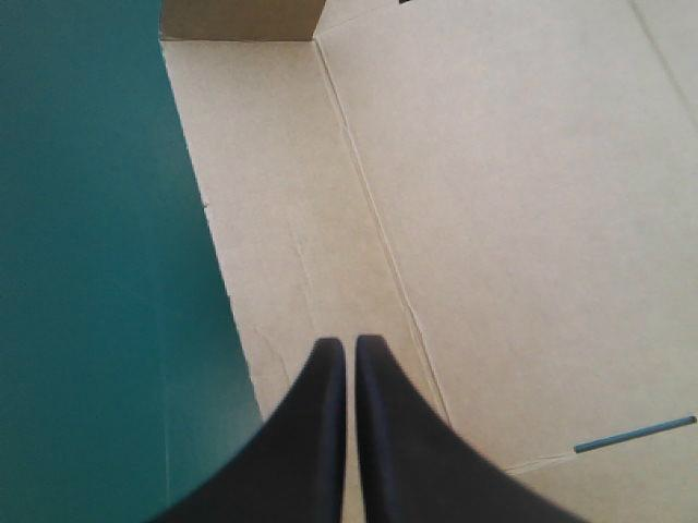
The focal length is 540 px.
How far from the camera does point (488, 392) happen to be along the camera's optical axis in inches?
11.47

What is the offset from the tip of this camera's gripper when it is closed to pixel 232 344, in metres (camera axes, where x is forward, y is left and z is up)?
(0.218, 0.071, -0.038)

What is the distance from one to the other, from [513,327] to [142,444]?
0.239 m

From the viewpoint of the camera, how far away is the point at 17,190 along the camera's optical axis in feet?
1.318

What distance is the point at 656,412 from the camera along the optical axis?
27.1 cm

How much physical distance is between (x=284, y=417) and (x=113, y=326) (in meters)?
0.315

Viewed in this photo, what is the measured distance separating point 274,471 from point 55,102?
0.413 meters

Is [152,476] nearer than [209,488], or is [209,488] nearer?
[209,488]

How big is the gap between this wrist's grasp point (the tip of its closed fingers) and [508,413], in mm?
199

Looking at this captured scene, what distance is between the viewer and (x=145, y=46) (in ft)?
1.281

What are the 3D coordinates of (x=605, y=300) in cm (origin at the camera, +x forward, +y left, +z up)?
(28.5, -13.7, -3.4)

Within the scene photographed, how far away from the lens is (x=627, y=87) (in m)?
0.294

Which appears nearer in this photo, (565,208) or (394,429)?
(394,429)

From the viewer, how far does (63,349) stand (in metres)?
0.371

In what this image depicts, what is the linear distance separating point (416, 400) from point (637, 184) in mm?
252

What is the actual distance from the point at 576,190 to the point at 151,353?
0.277 m

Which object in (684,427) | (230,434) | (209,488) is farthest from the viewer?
(230,434)

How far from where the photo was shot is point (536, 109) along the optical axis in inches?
11.97

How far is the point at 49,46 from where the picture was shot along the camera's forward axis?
1.358 feet

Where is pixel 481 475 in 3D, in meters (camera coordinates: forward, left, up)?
(0.067, -0.017, -0.030)

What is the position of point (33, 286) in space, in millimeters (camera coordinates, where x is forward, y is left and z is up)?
(386, 221, -36)

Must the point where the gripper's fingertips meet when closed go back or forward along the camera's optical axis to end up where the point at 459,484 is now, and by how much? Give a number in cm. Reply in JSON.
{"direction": "back", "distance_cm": 5.5}

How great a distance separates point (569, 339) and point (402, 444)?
0.786 feet

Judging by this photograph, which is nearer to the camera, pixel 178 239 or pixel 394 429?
pixel 394 429

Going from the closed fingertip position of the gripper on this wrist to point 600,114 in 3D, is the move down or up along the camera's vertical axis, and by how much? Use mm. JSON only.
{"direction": "up", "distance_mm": 97}

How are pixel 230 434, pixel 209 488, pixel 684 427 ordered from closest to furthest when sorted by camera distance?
pixel 209 488 → pixel 684 427 → pixel 230 434

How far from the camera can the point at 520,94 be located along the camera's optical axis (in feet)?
1.007
